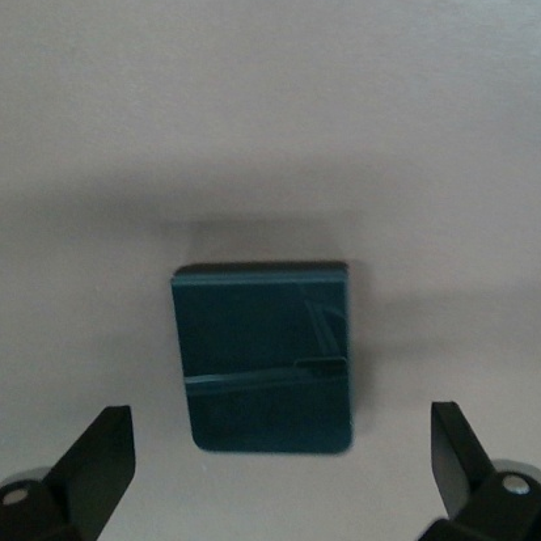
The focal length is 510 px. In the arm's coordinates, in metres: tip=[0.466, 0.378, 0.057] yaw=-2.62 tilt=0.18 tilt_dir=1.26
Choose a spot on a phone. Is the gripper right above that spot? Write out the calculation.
Phone: pixel (266, 355)
Where the gripper would land: (301, 353)
Gap right in the picture ~ -0.014 m
Gap up in the picture ~ -0.001 m
Picture right, in the arm's axes = (cos(yaw), sin(yaw)) = (cos(-2.62), sin(-2.62)) = (-0.867, -0.498)
Picture up, in the arm's axes = (-sin(yaw), cos(yaw)) = (0.498, -0.867)
Move = gap right * picture right + gap up * picture up = -0.014 * (-0.867, -0.498) + (-0.001) * (0.498, -0.867) = (0.012, 0.008) m
Target = tip + move = (0.466, 0.378) + (0.012, 0.008) = (0.478, 0.386) m
Length of the move = sqrt(0.012**2 + 0.008**2) = 0.014 m
Lined up (within 0.02 m)? 0.014 < 0.02, so yes
